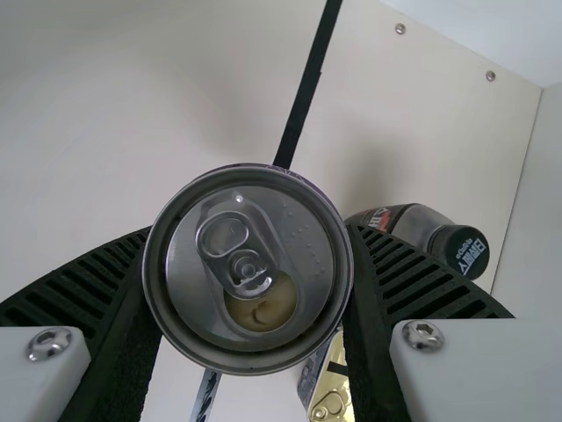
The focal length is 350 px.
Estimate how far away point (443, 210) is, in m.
0.426
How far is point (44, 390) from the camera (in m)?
0.055
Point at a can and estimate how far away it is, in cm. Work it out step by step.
Pixel: (248, 261)
Opposite edges: (247, 163), (247, 374)
Span in the image = 374 - 163 = 211 px
Physical span ≈ 5.5 cm
Distance from the camera = focal length × physical span / span in the image = 350 × 5.5 / 211 = 9.1 cm
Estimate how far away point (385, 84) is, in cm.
41.2
